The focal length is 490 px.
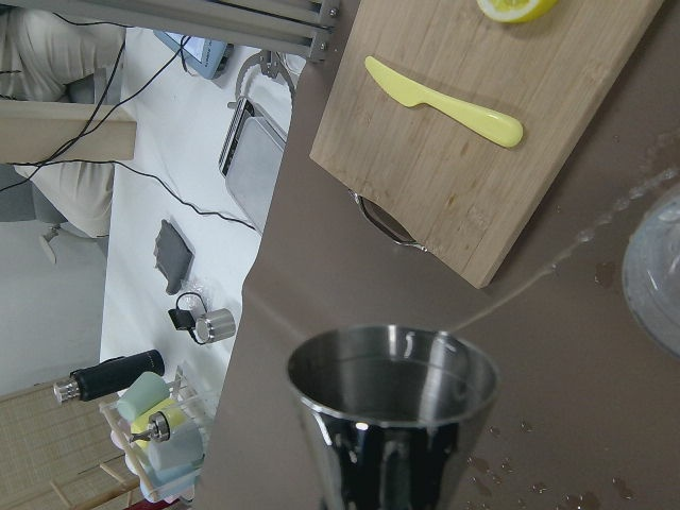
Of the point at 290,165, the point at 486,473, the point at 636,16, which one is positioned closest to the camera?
the point at 636,16

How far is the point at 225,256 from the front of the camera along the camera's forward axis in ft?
3.019

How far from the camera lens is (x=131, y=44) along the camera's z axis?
1053mm

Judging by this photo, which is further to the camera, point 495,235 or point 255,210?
point 255,210

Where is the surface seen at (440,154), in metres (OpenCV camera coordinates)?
(0.086, -0.089, 0.427)

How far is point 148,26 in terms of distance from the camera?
39.4 cm

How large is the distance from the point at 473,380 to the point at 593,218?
208 mm

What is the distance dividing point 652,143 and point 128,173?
3.608 ft

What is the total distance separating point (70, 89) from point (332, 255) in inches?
46.61

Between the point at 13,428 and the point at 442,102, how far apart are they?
2.052m

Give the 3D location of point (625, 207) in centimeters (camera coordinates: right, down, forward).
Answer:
(20.1, -3.5, 34.9)

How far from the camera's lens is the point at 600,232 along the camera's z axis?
36.3 centimetres

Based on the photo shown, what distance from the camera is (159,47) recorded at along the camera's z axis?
0.969m

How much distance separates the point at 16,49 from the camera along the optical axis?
4.040 ft

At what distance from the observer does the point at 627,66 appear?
334 millimetres

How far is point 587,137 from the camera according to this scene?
0.359m

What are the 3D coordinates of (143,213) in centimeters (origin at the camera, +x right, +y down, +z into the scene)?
(-45.2, -10.3, 113.6)

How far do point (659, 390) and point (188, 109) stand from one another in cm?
85.9

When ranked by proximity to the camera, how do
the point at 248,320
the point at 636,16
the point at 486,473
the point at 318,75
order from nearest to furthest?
the point at 636,16, the point at 486,473, the point at 318,75, the point at 248,320

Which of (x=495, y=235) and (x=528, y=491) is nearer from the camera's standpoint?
(x=495, y=235)

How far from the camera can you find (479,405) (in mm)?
197

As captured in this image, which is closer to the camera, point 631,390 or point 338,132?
point 631,390

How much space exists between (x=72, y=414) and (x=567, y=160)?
2.096m
